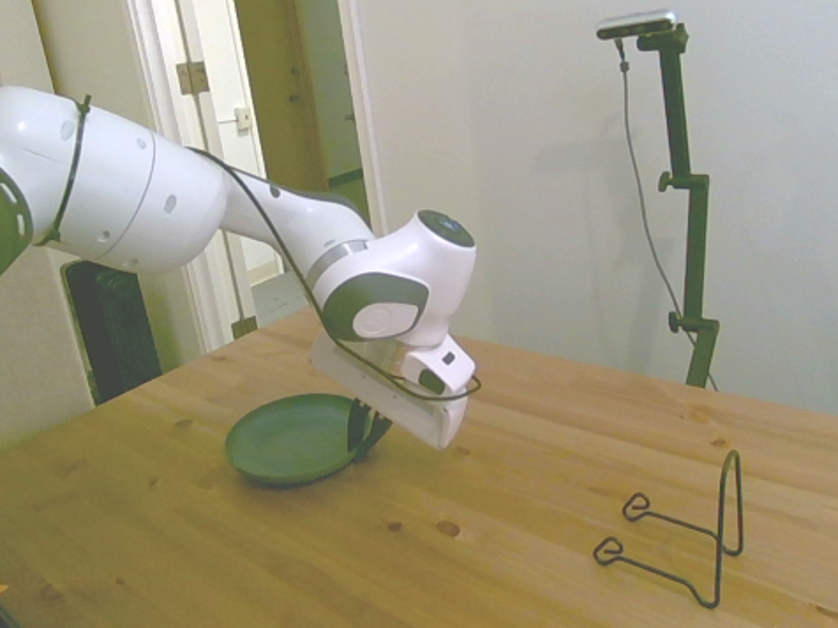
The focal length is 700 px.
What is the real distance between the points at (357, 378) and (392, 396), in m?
0.048
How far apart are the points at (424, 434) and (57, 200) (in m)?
0.489
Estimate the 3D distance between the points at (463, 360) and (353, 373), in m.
0.132
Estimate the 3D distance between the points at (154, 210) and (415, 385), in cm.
37.9
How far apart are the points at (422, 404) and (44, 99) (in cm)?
50.1
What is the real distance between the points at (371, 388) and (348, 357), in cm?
4.5
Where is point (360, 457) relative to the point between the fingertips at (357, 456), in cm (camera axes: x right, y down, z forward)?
0.6, -0.4, -1.7
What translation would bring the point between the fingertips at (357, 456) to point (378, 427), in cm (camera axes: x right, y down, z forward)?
2.9, -4.8, -4.5
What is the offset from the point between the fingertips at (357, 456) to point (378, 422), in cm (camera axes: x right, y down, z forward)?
2.9, -5.5, -4.7
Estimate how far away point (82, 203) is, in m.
0.463
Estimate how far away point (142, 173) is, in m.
0.486
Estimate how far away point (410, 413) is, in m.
0.794
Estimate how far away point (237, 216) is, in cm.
66.9
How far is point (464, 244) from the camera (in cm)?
70.0
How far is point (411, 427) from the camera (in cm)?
79.8
